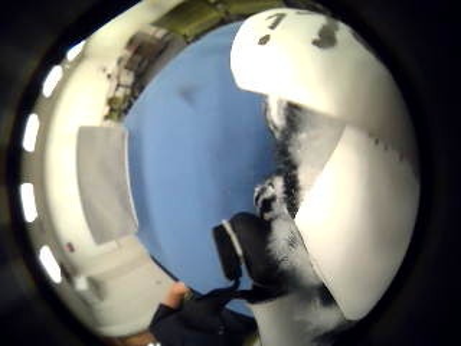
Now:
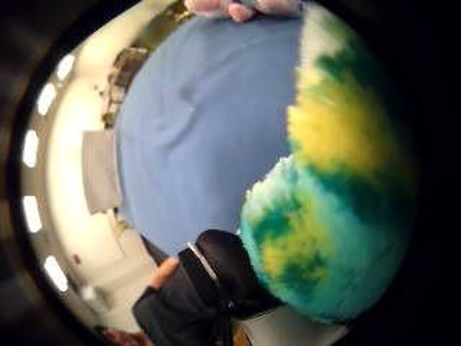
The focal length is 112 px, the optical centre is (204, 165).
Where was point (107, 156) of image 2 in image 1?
[125, 174]
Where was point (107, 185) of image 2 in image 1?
[127, 214]
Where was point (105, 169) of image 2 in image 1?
[124, 193]
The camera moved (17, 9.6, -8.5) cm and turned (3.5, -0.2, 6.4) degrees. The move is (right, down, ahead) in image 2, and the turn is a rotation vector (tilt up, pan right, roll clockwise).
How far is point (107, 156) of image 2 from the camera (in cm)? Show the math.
Same point in image 1: (125, 174)
Lens distortion: too large to triangulate
Estimated depth ≈ 33.9 cm
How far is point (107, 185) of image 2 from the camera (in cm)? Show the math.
Same point in image 1: (127, 214)
Lens distortion: too large to triangulate
Estimated depth ≈ 32.2 cm
